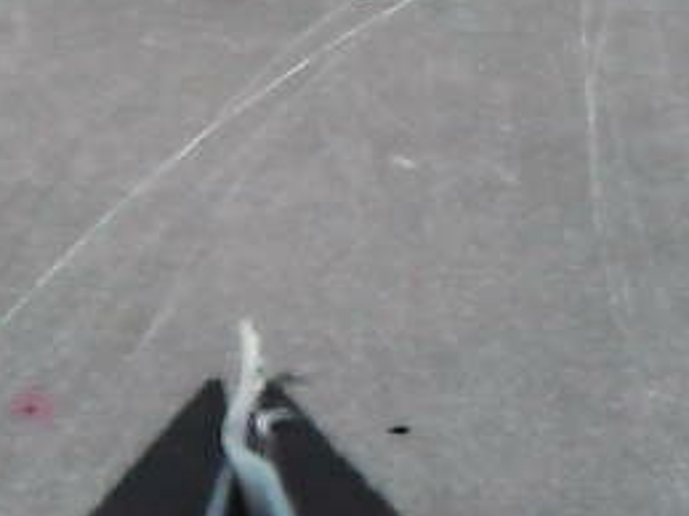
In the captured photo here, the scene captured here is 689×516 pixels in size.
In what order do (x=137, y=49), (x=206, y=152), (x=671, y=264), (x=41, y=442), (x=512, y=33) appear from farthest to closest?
1. (x=512, y=33)
2. (x=137, y=49)
3. (x=206, y=152)
4. (x=671, y=264)
5. (x=41, y=442)

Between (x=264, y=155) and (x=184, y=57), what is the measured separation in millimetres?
74

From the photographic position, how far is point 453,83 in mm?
435

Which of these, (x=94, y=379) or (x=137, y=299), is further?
(x=137, y=299)

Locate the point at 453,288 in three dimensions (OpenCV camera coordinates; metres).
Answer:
(0.030, 0.008, 0.337)

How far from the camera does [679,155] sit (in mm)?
404

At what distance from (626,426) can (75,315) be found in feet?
0.463

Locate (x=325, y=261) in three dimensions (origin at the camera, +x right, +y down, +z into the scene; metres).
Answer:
(-0.005, 0.001, 0.342)

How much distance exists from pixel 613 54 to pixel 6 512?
299 millimetres

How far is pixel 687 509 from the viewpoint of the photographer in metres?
0.281

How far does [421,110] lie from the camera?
0.417 meters

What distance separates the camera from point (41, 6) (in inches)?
18.20

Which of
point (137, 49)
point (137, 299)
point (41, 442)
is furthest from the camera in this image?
point (137, 49)

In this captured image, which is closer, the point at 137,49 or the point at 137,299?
the point at 137,299

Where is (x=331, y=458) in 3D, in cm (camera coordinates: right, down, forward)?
(-0.1, 1.8, 10.7)

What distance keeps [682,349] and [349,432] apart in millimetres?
95

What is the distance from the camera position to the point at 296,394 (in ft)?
0.975

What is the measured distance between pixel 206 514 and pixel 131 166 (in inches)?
11.28

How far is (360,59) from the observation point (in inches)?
17.47

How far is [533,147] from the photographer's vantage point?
402 millimetres

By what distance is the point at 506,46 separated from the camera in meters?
0.463

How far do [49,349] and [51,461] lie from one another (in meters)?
0.038
